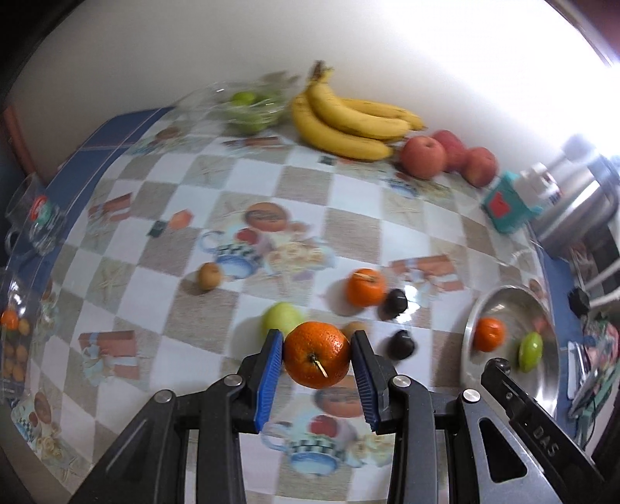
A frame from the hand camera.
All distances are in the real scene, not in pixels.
A straight line from the spot at x=340, y=466 to the spot at x=432, y=207 would be 13 inches long.
From the viewpoint of this photo, the spot at x=254, y=240 is 9 inches away.
Looking through the camera, the spot at x=435, y=338 is about 9 inches away.
From the viewpoint of this photo, the spot at x=505, y=187 is 11 inches away.
Along the camera's viewing axis, the spot at x=392, y=111 is 12 inches out.
The z-distance from the camera to the spot at x=340, y=466 is 6 inches.
The distance between the lens and the spot at x=432, y=207 is 12 inches.
The 3D distance between the spot at x=489, y=301 and the spot at x=505, y=187 comes to 8 inches.
